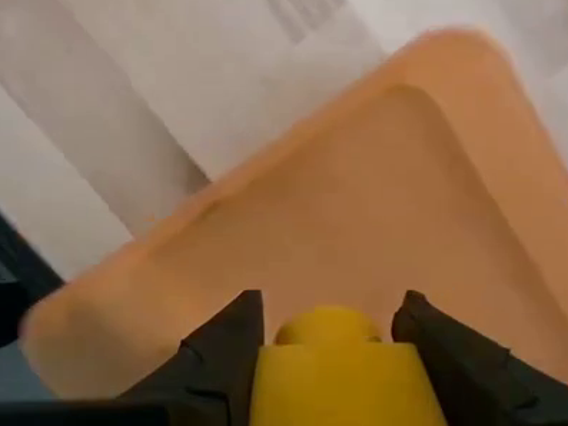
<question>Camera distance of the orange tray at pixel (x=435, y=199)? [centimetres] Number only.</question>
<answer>21.1</answer>
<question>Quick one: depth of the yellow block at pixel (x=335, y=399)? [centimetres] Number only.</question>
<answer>7.3</answer>
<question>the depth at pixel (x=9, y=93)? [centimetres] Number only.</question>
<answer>21.4</answer>
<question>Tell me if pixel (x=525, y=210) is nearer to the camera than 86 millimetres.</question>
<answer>no</answer>
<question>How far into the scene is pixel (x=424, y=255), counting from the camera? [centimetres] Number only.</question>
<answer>21.7</answer>
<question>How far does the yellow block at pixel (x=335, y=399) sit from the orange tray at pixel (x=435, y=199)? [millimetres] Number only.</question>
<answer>155</answer>
